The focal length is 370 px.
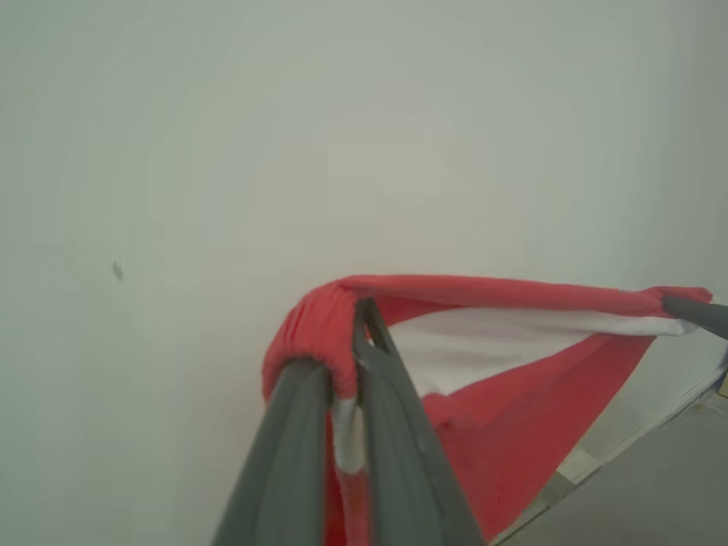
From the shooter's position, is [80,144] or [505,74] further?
[505,74]

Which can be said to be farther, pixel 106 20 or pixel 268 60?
pixel 268 60

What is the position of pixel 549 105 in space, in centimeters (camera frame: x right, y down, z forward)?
(18.0, -16.4, 37.5)

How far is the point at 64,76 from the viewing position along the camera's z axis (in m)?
0.153

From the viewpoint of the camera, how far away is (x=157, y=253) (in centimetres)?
19.3

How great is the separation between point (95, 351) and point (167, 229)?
7.9 cm

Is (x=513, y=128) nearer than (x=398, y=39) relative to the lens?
No

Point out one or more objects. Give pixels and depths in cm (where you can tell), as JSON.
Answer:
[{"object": "grey floor", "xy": [676, 484]}, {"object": "pale wall", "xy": [145, 151], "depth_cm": 17.9}, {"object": "red garment", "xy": [525, 410]}]

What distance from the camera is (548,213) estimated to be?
410 millimetres

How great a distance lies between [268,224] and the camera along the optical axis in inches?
8.93

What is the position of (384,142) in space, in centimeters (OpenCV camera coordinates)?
(1.3, -9.2, 26.2)

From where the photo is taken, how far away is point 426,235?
0.307m

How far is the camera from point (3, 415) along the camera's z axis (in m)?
0.164

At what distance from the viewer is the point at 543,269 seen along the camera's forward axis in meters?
0.426

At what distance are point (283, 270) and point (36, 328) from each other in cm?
13.9

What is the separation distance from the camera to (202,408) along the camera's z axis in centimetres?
22.9

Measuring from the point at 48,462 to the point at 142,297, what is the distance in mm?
111

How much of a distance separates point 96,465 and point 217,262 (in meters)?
0.145
